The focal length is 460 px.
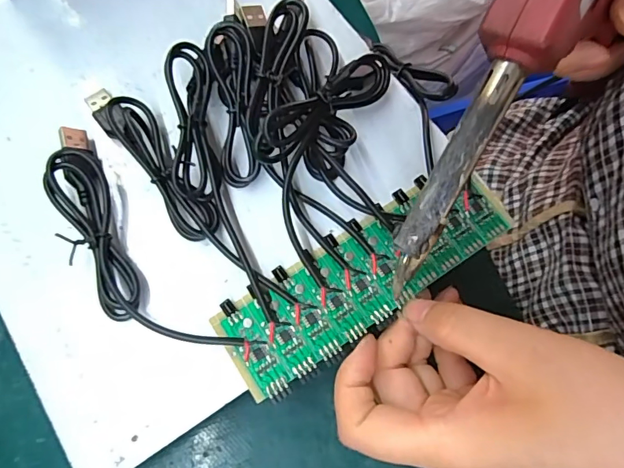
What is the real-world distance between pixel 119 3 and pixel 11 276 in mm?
160

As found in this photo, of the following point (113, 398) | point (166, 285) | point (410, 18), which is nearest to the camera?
point (113, 398)

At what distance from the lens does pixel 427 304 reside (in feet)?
0.64

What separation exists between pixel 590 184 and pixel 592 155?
14 millimetres

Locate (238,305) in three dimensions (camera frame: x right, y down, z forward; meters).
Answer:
(-0.032, 0.032, 0.205)

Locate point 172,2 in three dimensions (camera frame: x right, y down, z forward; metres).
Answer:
(-0.079, -0.131, 0.261)

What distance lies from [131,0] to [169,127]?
0.09m

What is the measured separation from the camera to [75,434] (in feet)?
0.62

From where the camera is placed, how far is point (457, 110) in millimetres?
837

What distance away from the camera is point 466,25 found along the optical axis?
78.3 centimetres

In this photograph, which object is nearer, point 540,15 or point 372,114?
point 540,15

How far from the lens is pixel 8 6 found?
25.7 centimetres

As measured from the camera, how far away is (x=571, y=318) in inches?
11.20

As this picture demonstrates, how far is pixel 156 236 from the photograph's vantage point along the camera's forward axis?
0.22 m

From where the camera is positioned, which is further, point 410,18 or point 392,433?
point 410,18

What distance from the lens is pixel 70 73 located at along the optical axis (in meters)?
0.24

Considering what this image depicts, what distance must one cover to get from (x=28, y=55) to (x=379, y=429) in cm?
25.6

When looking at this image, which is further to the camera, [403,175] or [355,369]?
[403,175]

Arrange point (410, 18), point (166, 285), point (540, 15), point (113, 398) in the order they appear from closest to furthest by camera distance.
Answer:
point (540, 15)
point (113, 398)
point (166, 285)
point (410, 18)

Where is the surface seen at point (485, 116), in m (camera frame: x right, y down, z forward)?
(0.065, -0.044, 0.174)

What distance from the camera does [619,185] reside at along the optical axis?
0.21 metres

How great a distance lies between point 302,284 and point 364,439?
0.228 ft

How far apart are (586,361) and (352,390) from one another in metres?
0.08
